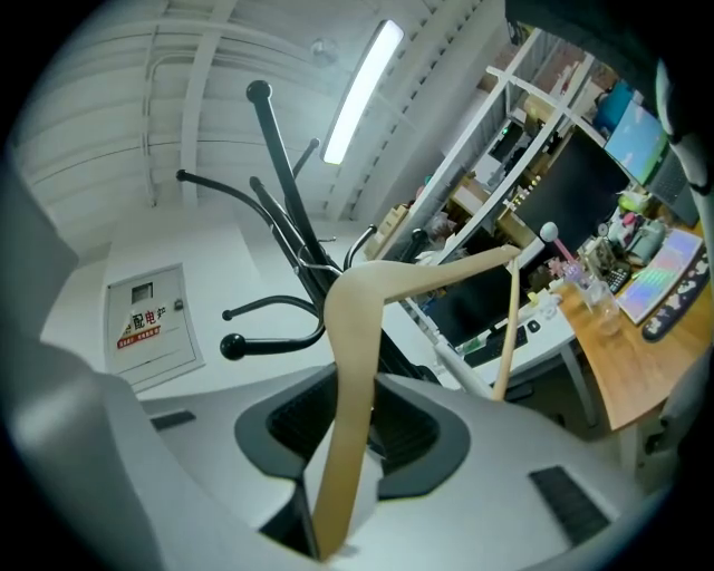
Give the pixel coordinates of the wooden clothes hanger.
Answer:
(374,293)

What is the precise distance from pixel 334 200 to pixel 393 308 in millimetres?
1571

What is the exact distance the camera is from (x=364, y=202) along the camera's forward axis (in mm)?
2311

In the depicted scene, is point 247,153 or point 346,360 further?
point 247,153

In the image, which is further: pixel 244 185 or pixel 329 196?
pixel 329 196

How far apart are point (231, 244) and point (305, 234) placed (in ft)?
3.515

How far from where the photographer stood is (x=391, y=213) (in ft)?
4.458

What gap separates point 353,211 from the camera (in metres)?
2.482

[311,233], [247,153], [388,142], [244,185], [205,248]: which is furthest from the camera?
[388,142]

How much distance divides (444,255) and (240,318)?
1414mm

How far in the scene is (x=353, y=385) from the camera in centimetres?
10.1

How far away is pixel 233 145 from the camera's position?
3.003 ft

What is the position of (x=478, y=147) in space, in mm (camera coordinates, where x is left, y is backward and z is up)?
(-1083, -1046, 1206)

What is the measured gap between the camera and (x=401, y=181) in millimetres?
1941

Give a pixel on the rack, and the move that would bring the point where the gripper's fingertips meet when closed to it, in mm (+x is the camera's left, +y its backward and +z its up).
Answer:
(280, 162), offset (58, -13, 158)

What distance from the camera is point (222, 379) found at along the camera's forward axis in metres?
0.505

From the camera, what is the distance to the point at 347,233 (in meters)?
2.102

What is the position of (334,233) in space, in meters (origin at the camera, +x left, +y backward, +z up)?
(0.261, -1.977, 0.607)

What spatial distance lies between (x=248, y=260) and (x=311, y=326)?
1.823ft
